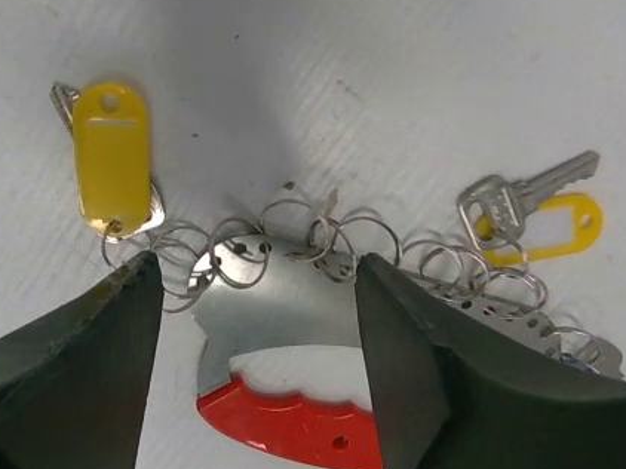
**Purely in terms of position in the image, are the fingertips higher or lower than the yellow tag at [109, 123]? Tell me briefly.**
In the image, the fingertips appear lower than the yellow tag at [109, 123].

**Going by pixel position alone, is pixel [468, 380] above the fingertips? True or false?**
False.

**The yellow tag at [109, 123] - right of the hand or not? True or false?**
False.

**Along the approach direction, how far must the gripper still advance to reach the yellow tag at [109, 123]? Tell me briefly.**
Around 4.5 centimeters to go.

